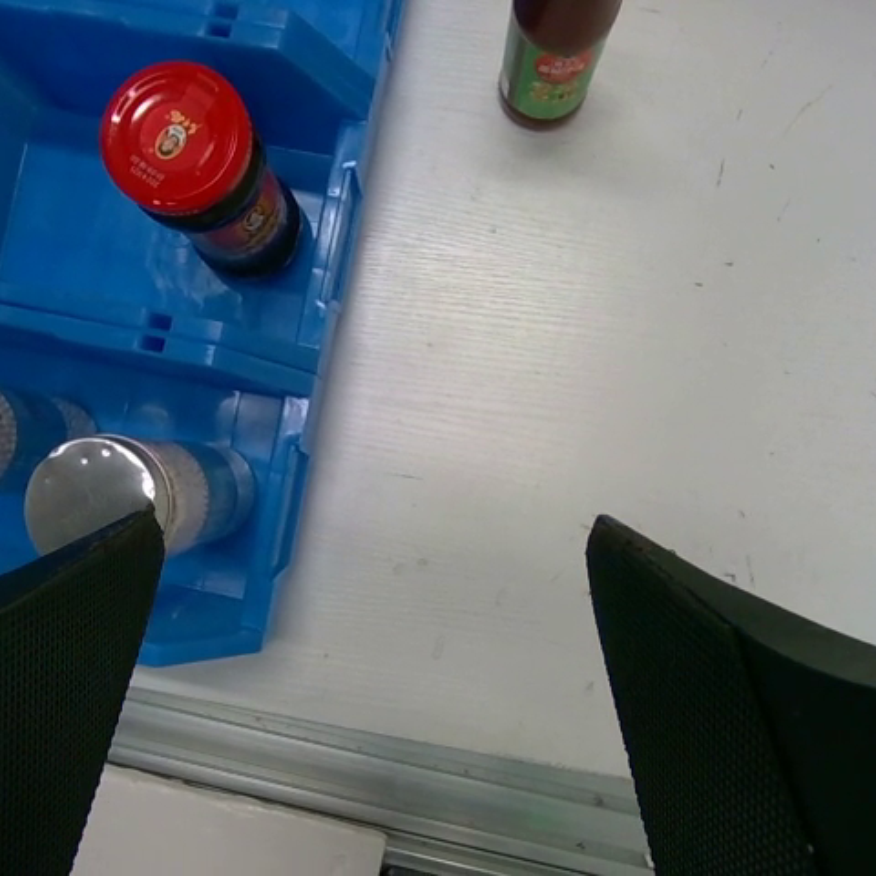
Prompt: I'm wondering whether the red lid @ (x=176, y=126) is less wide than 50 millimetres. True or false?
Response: false

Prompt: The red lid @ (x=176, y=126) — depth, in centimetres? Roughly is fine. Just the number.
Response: 31

